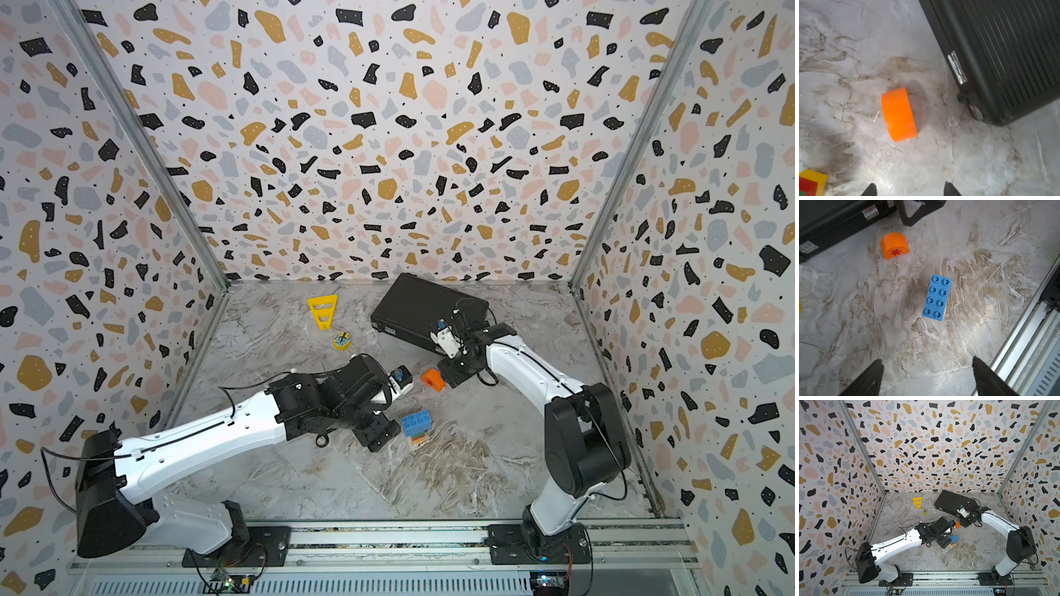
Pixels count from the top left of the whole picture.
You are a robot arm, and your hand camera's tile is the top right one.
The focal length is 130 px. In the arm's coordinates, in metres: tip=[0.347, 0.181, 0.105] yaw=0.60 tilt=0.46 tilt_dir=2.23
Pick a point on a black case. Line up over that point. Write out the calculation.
Black case: at (1020, 50)
Spot straight below the gripper: (914, 153)
Error right in the image ≈ 0.093 m
Error up in the image ≈ 0.104 m
Image right, in the arm's axes = (cos(yaw), sin(yaw)) = (cos(0.60), sin(0.60)) = (0.825, 0.565)
Image up, in the arm's axes = (-sin(yaw), cos(yaw)) = (-0.565, 0.825)
Move = error right × image right + error up × image up = 0.093 × (0.825, 0.565) + 0.104 × (-0.565, 0.825) = (0.018, 0.138) m
New position = tip + move = (0.347, 0.181) + (0.018, 0.138) = (0.365, 0.319) m
Distance to move = √(0.018² + 0.138²) = 0.139 m
Lined up to begin with (within 0.02 m)? 0.139 ≥ 0.02, so no
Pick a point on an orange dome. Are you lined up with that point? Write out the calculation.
Orange dome: at (899, 114)
Spot straight below the gripper: (914, 153)
Error right in the image ≈ -0.017 m
Error up in the image ≈ 0.050 m
Image right, in the arm's axes = (cos(yaw), sin(yaw)) = (cos(0.60), sin(0.60)) = (0.825, 0.565)
Image up, in the arm's axes = (-sin(yaw), cos(yaw)) = (-0.565, 0.825)
Move = error right × image right + error up × image up = -0.017 × (0.825, 0.565) + 0.050 × (-0.565, 0.825) = (-0.042, 0.032) m
New position = tip + move = (0.347, 0.181) + (-0.042, 0.032) = (0.305, 0.213) m
Distance to move = √((-0.042)² + 0.032²) = 0.053 m
Lined up (within 0.02 m)? 0.053 ≥ 0.02, so no
